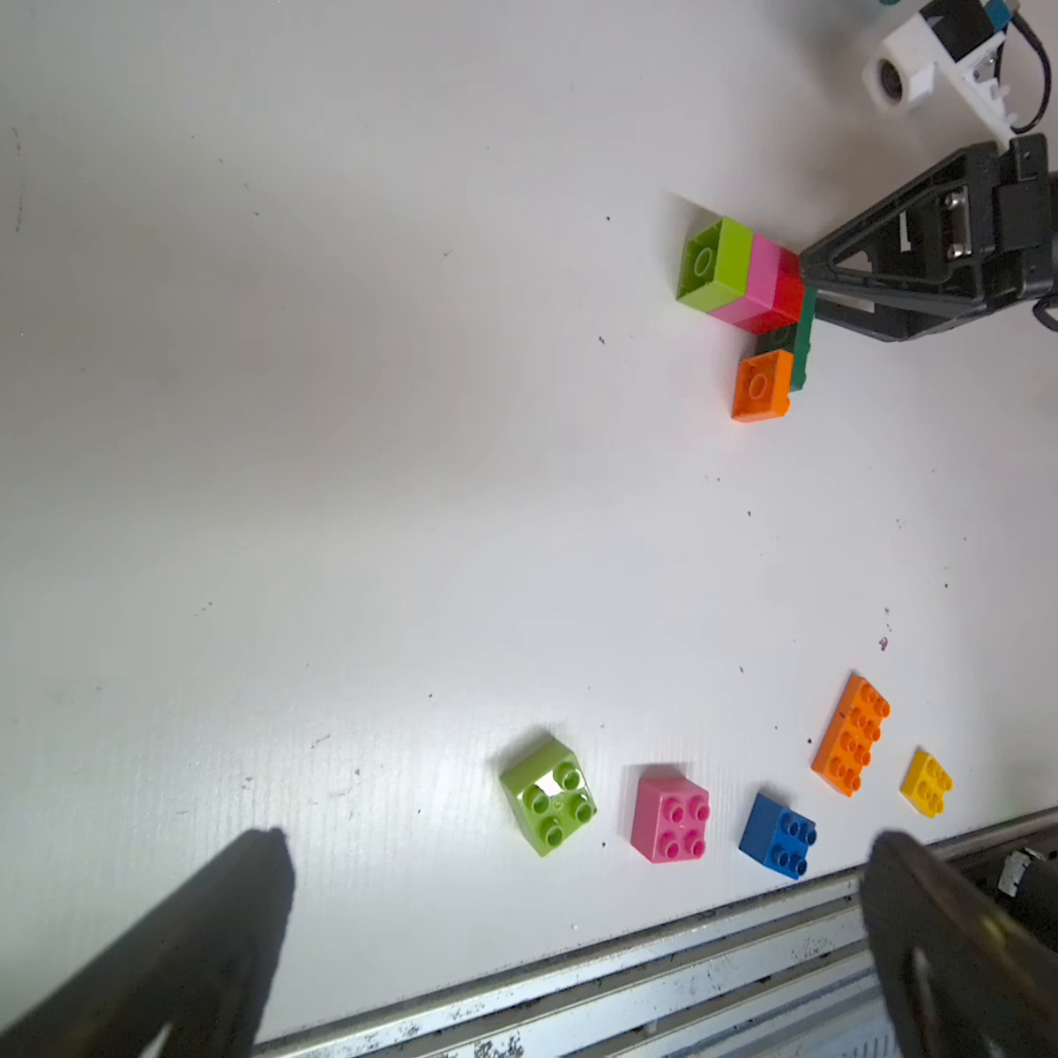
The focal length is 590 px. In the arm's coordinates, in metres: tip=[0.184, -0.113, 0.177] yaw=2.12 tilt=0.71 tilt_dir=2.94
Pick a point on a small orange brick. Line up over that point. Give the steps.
Small orange brick: pixel (764, 372)
Where the gripper would land: (365, 672)
Error right in the picture ≈ 0.199 m
Error up in the picture ≈ 0.135 m
Picture right, in the arm's axes = (cos(yaw), sin(yaw)) = (cos(2.12), sin(2.12)) = (-0.522, 0.853)
Picture up, in the arm's axes = (-sin(yaw), cos(yaw)) = (-0.853, -0.522)
Move = error right × picture right + error up × picture up = 0.199 × (-0.522, 0.853) + 0.135 × (-0.853, -0.522) = (-0.219, 0.099) m
New position = tip + move = (0.184, -0.113) + (-0.219, 0.099) = (-0.035, -0.014) m
Length of the move = √((-0.219)² + 0.099²) = 0.240 m
Lined up already (within 0.02 m)? 0.240 ≥ 0.02, so no
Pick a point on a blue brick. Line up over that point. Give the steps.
Blue brick: pixel (776, 843)
Where the gripper would land: (365, 672)
Error right in the picture ≈ 0.211 m
Error up in the picture ≈ -0.105 m
Picture right, in the arm's axes = (cos(yaw), sin(yaw)) = (cos(2.12), sin(2.12)) = (-0.522, 0.853)
Picture up, in the arm's axes = (-sin(yaw), cos(yaw)) = (-0.853, -0.522)
Move = error right × picture right + error up × picture up = 0.211 × (-0.522, 0.853) + (-0.105) × (-0.853, -0.522) = (-0.021, 0.235) m
New position = tip + move = (0.184, -0.113) + (-0.021, 0.235) = (0.163, 0.122) m
Length of the move = √((-0.021)² + 0.235²) = 0.236 m
Lined up already (within 0.02 m)? 0.236 ≥ 0.02, so no
